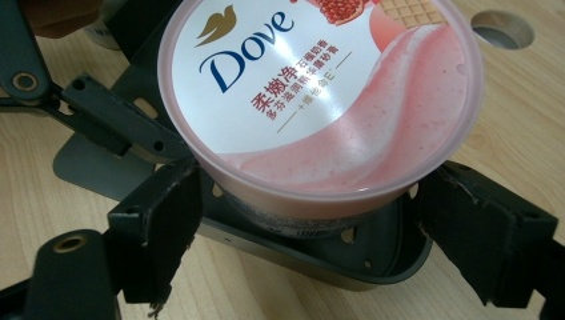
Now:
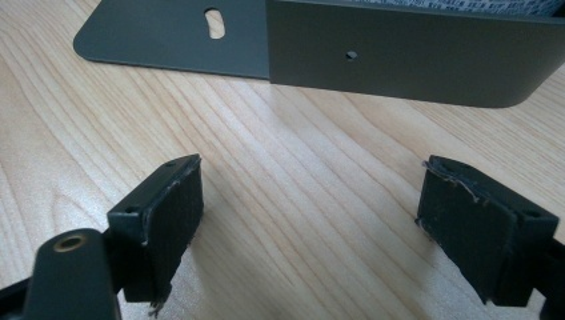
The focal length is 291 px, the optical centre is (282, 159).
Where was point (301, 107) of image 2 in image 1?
[199, 256]
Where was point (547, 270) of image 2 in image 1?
on the gripper
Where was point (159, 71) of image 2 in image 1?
[109, 200]
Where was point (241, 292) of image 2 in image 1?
out of view
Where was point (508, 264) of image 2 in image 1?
on the gripper
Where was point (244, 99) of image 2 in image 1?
hidden
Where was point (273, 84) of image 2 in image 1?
hidden
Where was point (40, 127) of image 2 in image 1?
[16, 237]
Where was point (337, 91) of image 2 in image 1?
[231, 246]
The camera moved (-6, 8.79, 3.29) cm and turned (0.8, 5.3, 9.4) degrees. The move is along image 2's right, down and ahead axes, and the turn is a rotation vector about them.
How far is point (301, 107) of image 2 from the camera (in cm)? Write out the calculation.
Same point in image 1: (199, 256)
Lens distortion: small
With the camera's turn undone = (199, 256) rotated by (-0.8, -5.3, -9.4) degrees = (187, 278)
Shift in y = 278 - 107 = 171 px
Pixels from centre = 278 - 159 = 119 px
Depth = (focal length * move down - pixels from centre * move ahead) / shift = (291 * 8.79 - 119 * 3.29) / 171 = (2557.89 - 391.51) / 171 = 2166.38 / 171 = 12.7 cm
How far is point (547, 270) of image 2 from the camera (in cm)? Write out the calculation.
Same point in image 1: it moves with the camera, so can't triangulate
Depth ≈ 5.5 cm
